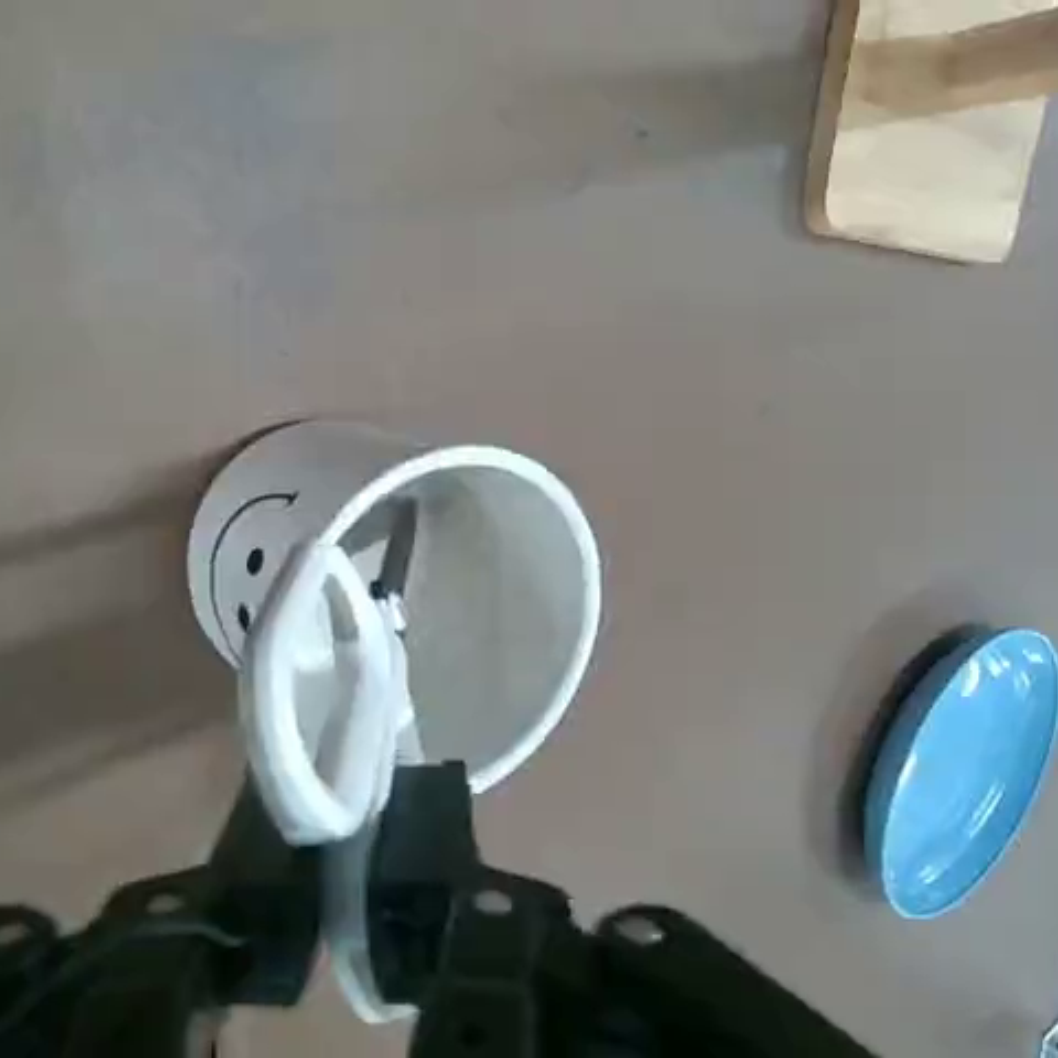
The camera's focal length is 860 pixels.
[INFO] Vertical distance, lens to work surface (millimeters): 251
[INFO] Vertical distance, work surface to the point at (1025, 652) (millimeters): 20
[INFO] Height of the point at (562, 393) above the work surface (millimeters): 0
